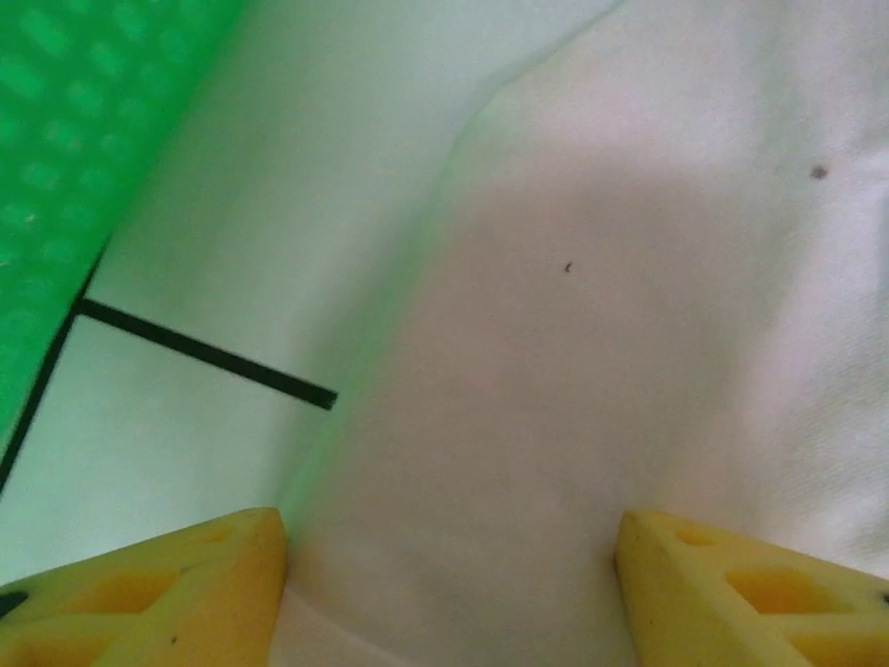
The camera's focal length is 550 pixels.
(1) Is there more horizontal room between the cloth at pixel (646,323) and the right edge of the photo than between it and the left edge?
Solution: no
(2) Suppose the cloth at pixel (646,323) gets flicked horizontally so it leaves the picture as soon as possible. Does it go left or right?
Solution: right
